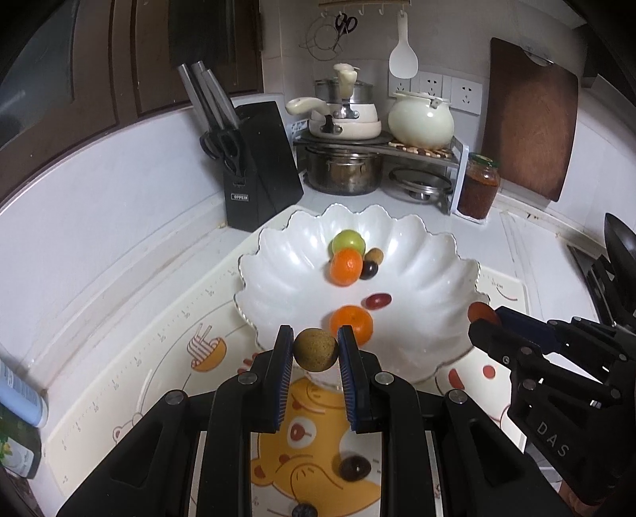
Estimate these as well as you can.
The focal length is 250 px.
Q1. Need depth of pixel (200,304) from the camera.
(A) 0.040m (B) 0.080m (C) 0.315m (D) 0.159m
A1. (C) 0.315m

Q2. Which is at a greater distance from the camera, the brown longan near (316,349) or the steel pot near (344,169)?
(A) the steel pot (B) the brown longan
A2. (A) the steel pot

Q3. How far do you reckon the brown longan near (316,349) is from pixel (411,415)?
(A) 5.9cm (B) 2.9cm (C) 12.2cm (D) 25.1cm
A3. (A) 5.9cm

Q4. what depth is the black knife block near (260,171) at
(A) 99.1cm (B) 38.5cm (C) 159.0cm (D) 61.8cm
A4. (B) 38.5cm

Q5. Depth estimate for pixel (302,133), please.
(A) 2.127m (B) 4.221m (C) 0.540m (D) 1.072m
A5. (C) 0.540m

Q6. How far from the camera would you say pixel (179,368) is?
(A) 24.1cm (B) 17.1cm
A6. (A) 24.1cm

